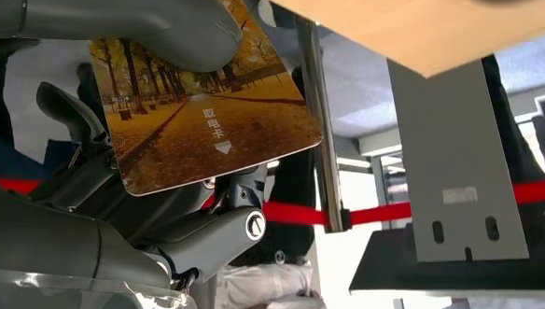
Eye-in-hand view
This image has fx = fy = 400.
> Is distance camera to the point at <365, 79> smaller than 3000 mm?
Yes.
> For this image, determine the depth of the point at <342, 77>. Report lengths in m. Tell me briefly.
The camera is separated from the point at <342, 77> by 2.25 m.
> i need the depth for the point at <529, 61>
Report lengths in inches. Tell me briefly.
The range from the camera to the point at <529, 61> is 96 in.
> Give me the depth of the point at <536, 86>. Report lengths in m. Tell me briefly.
Measured from the camera, the point at <536, 86> is 2.83 m away.
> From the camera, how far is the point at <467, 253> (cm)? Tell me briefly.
The camera sees the point at <467, 253> at a depth of 87 cm.
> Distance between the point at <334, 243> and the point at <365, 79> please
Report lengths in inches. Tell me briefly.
The real-world distance between the point at <334, 243> and the point at <365, 79> is approximately 49 in.
